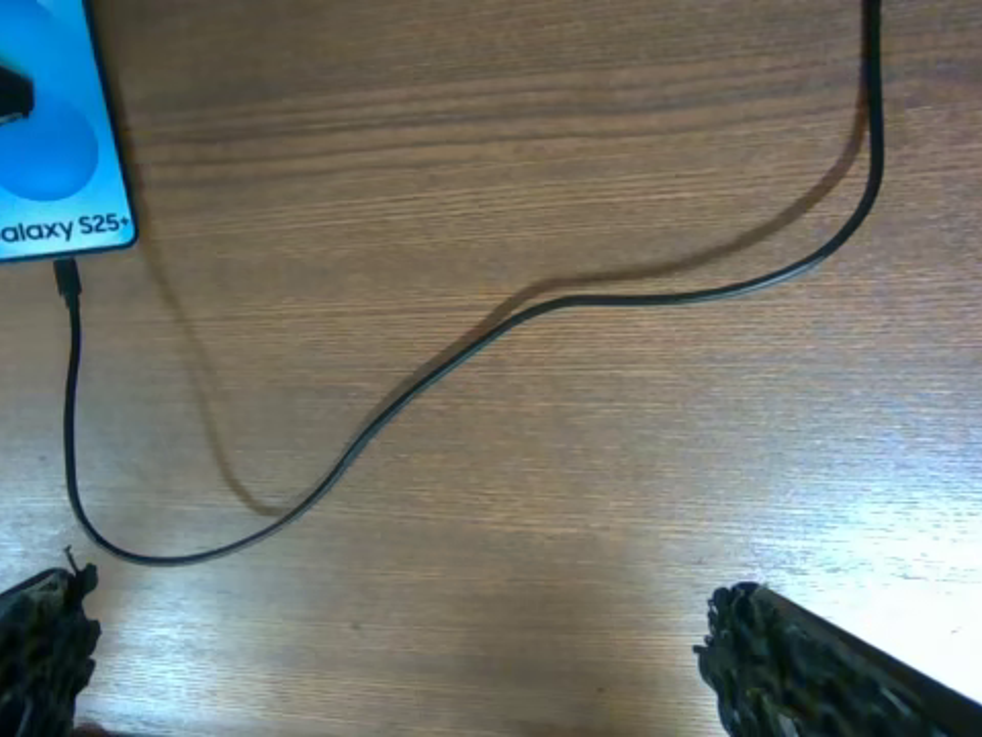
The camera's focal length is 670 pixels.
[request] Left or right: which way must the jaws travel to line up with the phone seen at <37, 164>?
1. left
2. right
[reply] 1. left
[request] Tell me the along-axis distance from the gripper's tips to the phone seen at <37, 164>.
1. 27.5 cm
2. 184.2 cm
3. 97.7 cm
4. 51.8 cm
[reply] 1. 27.5 cm
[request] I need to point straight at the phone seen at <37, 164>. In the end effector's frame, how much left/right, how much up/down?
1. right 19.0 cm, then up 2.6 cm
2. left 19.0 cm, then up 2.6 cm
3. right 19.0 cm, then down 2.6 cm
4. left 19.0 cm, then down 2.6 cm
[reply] 2. left 19.0 cm, then up 2.6 cm
